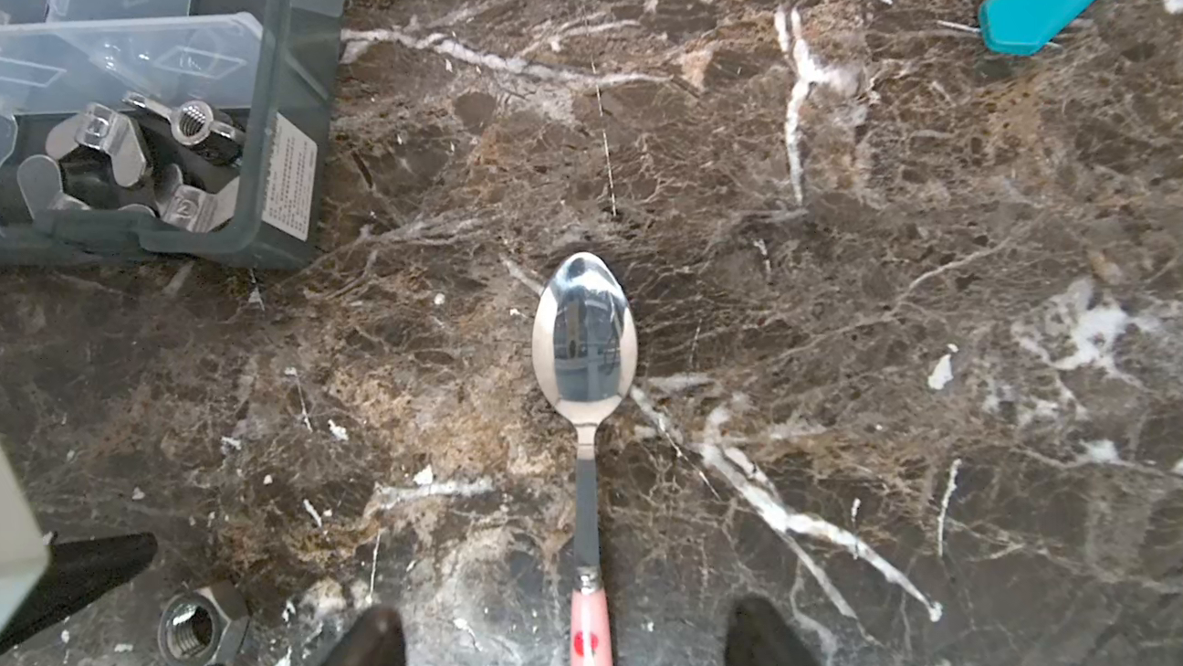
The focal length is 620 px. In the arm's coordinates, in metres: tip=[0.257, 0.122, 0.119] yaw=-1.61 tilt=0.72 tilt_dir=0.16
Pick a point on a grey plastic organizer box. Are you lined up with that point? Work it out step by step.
Grey plastic organizer box: pixel (300, 26)
Where the gripper would land if lowered vertically: (620, 530)
Error right in the image ≈ -0.102 m
Error up in the image ≈ 0.155 m
Image right, in the arm's axes = (cos(yaw), sin(yaw)) = (cos(-1.61), sin(-1.61)) = (-0.039, -0.999)
Image up, in the arm's axes = (-sin(yaw), cos(yaw)) = (0.999, -0.039)
Move = error right × image right + error up × image up = -0.102 × (-0.039, -0.999) + 0.155 × (0.999, -0.039) = (0.159, 0.096) m
Target = tip + move = (0.257, 0.122) + (0.159, 0.096) = (0.416, 0.218) m
Length of the move = √(0.159² + 0.096²) = 0.186 m
Lined up (within 0.02 m)? 0.186 ≥ 0.02, so no
